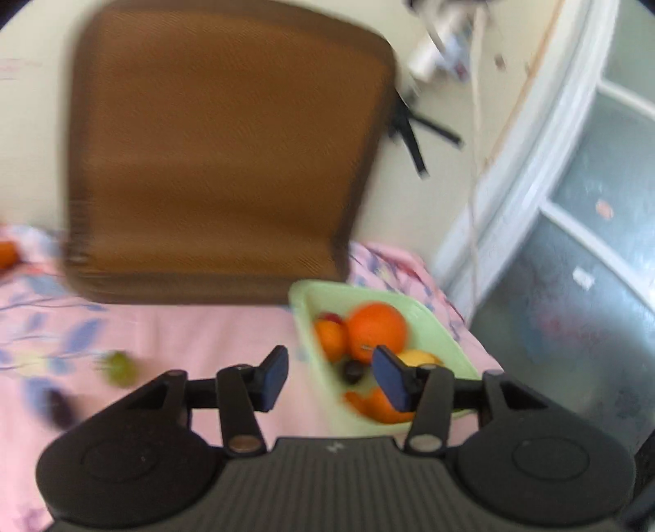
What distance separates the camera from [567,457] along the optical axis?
0.042m

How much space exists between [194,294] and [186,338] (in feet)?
0.200

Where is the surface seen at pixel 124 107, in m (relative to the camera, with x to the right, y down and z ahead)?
(-0.211, -0.175, 0.213)

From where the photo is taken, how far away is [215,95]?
0.250 m

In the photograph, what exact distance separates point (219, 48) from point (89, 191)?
0.206 m

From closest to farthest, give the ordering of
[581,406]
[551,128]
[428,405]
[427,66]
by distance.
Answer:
[428,405]
[427,66]
[581,406]
[551,128]

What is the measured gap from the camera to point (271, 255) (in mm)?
385

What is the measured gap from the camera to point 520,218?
0.468 metres

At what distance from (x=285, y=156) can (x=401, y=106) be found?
0.176m

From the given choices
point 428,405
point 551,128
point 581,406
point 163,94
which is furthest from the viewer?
point 551,128

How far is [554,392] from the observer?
40.8 cm

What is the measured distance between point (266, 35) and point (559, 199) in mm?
505

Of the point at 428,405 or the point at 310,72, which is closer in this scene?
the point at 428,405

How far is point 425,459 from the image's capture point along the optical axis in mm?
52

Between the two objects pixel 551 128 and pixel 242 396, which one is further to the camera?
pixel 551 128

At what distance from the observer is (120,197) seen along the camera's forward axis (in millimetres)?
266

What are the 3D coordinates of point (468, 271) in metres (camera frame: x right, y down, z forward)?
(0.271, -0.020, 0.577)

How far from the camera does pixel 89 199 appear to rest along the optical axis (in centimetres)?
24.9

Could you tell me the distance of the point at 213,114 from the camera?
26.3cm

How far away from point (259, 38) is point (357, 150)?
18.5cm

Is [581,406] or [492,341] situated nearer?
[581,406]

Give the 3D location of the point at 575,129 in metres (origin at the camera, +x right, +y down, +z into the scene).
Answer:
(0.424, -0.268, 0.358)

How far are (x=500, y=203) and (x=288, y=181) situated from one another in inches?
16.40
